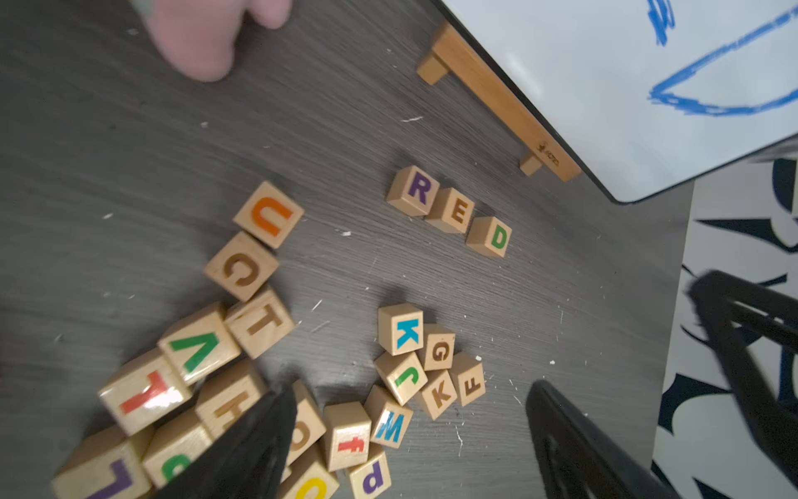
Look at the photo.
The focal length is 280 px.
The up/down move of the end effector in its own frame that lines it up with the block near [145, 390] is 1.7 inches down.
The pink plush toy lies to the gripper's left.
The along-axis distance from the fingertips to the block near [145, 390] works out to 1.4 inches.
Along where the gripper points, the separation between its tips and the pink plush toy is 4.3 inches.
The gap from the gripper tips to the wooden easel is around 8.8 inches.
